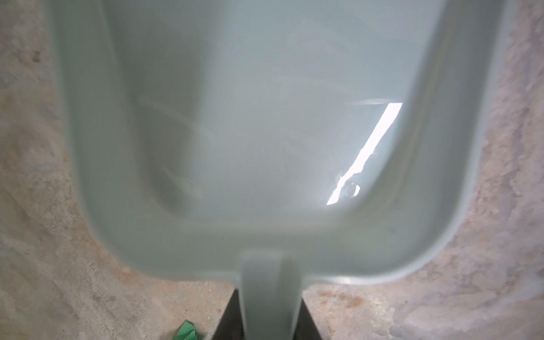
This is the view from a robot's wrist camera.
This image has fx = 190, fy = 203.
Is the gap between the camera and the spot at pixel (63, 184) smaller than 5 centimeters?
No

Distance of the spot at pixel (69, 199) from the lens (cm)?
Approximately 11.0 centimeters

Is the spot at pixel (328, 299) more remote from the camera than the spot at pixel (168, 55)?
Yes

